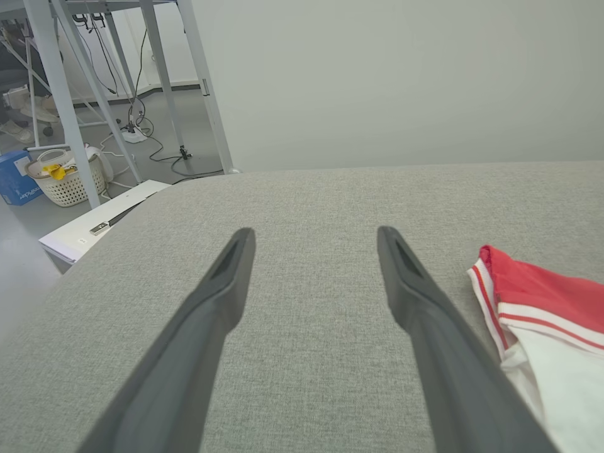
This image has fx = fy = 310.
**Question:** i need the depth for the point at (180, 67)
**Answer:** 93.3 inches

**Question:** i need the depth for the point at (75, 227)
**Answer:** 27.4 inches

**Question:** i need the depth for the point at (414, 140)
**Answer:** 23.0 inches

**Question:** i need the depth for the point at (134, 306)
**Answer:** 9.8 inches

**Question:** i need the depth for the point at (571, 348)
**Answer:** 6.4 inches

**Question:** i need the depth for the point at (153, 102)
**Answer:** 95.1 inches

